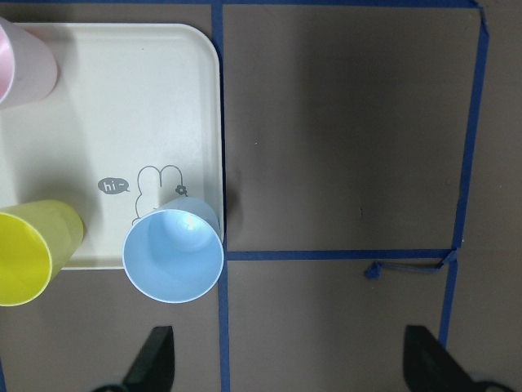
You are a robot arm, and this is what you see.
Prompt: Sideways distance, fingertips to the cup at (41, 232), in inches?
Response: 7 in left

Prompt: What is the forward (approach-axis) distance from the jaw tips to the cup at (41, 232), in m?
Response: 0.12 m

